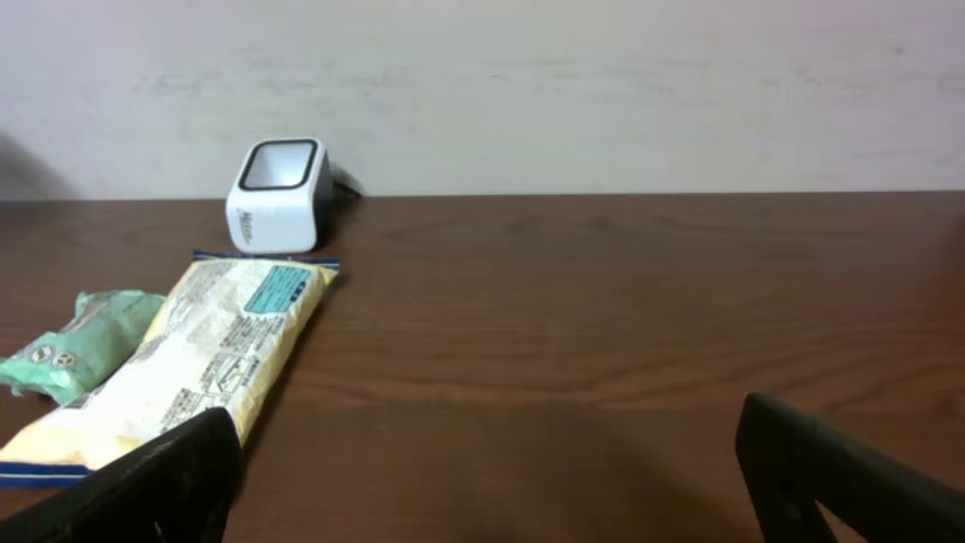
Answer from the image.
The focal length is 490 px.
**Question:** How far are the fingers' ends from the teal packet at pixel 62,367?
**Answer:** 14.0 inches.

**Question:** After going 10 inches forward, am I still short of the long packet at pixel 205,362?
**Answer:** No

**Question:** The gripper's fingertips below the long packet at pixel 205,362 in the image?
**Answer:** Yes.

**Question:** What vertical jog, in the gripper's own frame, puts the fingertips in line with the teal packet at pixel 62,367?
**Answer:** You'd move 4.7 inches down.

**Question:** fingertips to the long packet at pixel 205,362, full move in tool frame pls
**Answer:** The gripper should go 7.1 inches to the left, 4.6 inches down and 7.5 inches forward.

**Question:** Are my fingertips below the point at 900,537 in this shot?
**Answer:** No.

